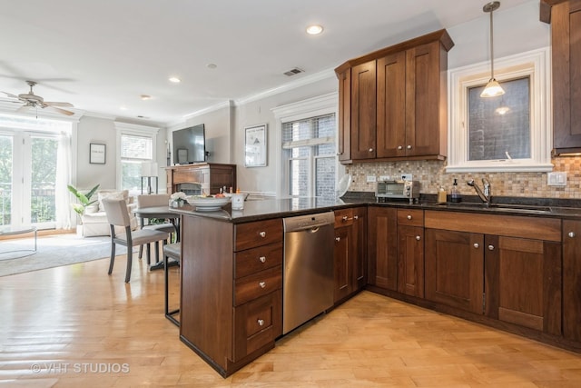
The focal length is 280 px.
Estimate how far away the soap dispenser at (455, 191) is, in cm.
272.8
